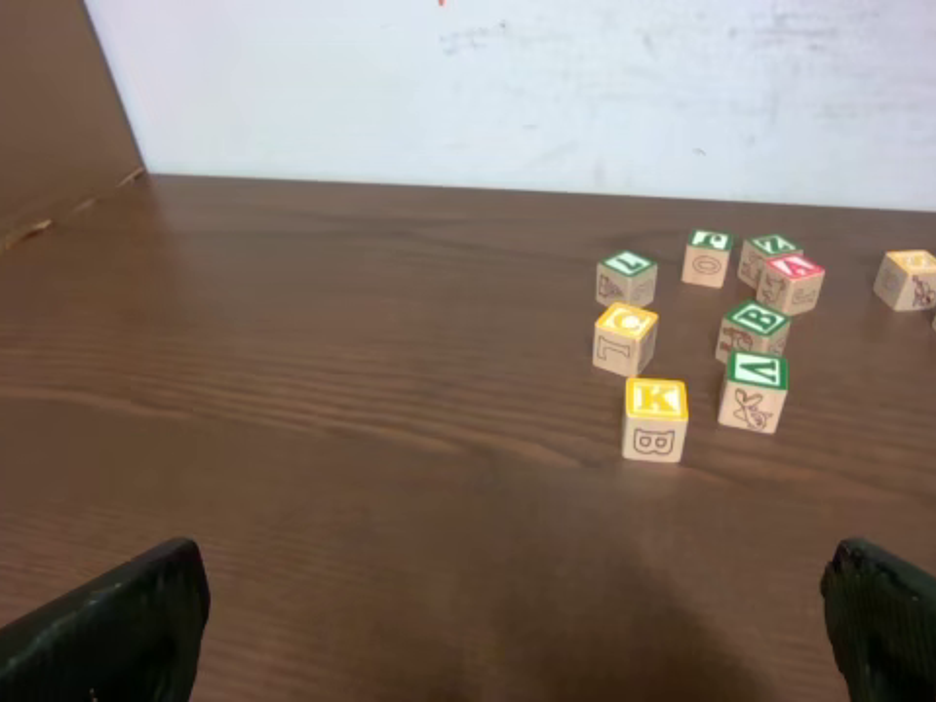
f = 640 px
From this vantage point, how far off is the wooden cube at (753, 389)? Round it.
33 centimeters
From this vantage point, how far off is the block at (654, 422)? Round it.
31 centimeters
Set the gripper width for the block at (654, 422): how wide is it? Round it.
3 centimeters
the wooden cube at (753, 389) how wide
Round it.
3 centimeters
